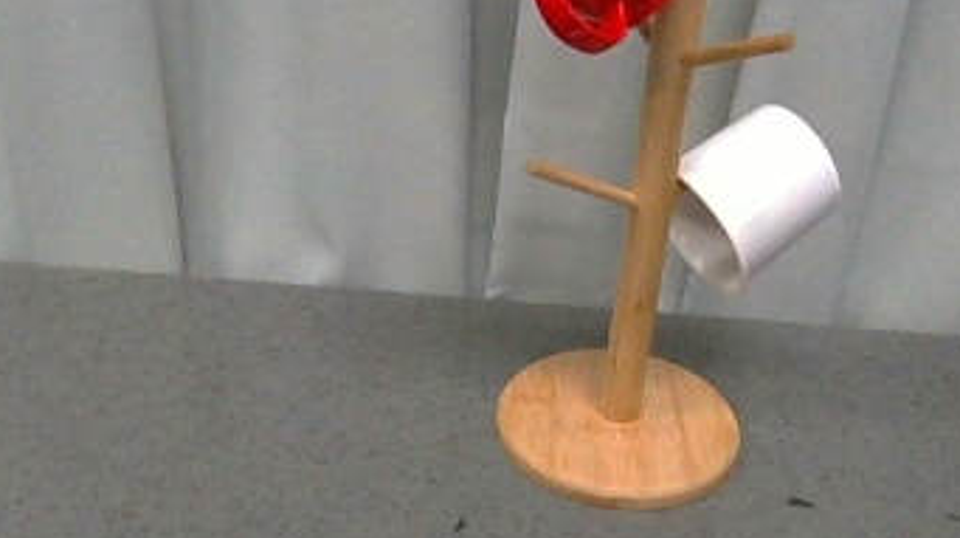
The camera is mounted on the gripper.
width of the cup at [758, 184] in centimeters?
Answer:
6.1 cm
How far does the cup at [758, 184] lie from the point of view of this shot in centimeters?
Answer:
52.0 cm
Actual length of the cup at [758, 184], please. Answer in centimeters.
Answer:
9.0 cm
